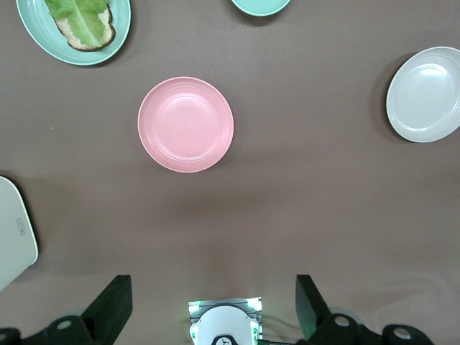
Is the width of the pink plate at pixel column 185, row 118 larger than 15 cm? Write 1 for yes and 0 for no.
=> 1
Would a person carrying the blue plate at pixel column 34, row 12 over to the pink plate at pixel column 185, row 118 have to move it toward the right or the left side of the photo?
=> Right.
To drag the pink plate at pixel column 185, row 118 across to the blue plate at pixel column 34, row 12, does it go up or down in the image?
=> Up.
